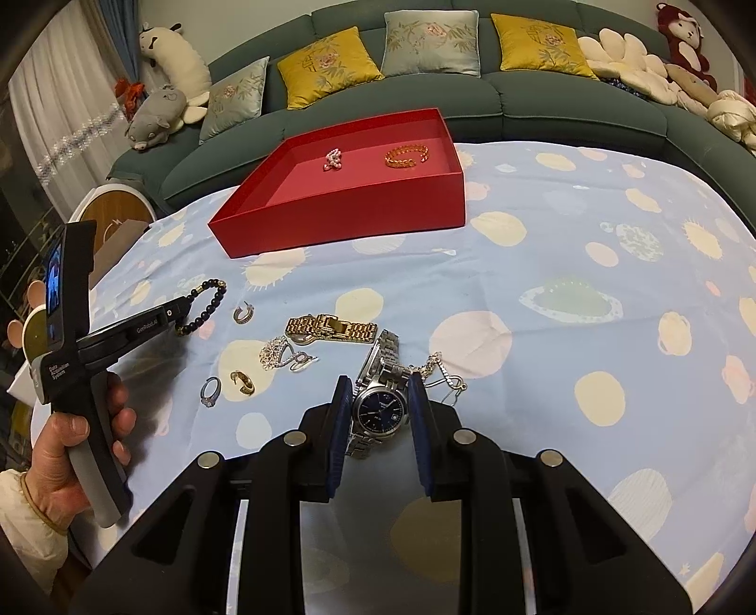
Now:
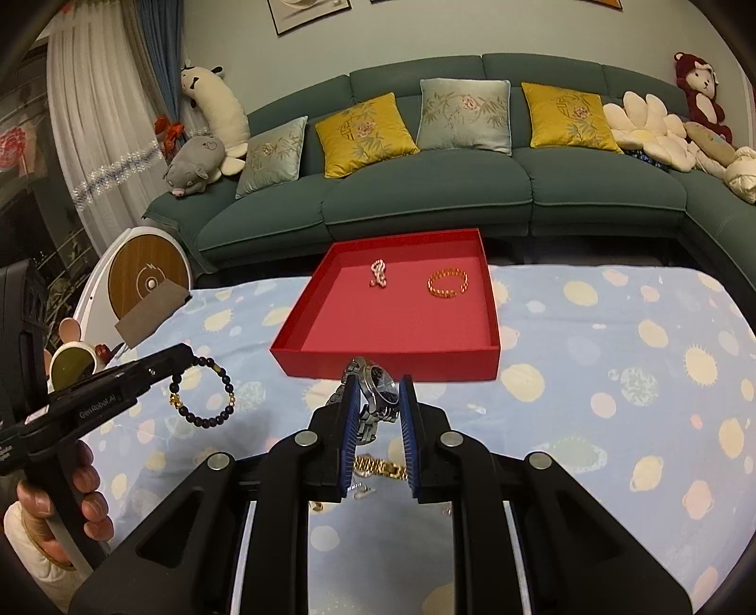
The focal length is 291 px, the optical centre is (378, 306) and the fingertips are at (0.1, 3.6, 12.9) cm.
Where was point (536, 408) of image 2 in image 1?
[519, 252]
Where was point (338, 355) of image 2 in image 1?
[279, 212]
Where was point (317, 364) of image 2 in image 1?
[259, 236]
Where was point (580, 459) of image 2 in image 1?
[588, 307]
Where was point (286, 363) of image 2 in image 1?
[227, 241]
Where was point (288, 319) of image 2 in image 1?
[232, 197]
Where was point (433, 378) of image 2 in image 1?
[392, 229]
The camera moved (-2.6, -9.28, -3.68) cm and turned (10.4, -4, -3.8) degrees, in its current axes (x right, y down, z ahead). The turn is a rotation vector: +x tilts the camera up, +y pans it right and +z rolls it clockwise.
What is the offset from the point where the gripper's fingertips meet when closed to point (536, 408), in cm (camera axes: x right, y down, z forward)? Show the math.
Match in image 1: (519, 252)
Lens distortion: too large to triangulate
Depth by eye ~ 22.9 cm
Right of the camera ~ 14.6 cm
Down from the camera ~ 9.4 cm
Offset = (right, down, depth) - fingertips = (14.6, 9.4, 22.9) - (0.1, 3.6, 12.9) = (14.5, 5.8, 10.0) cm
Between the fingers? no
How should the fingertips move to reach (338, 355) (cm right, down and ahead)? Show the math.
Match in image 1: (279, 212)
Lens distortion: too large to triangulate
Depth by eye ~ 28.3 cm
Right of the camera = (x - centre x) * depth / focal length = (338 - 378) * 28.3 / 291 = -3.9 cm
Down from the camera = (y - centre y) * depth / focal length = (355 - 306) * 28.3 / 291 = 4.8 cm
Offset = (right, down, depth) - fingertips = (-3.9, 4.8, 28.3) - (0.1, 3.6, 12.9) = (-4.0, 1.2, 15.4) cm
Between the fingers? no
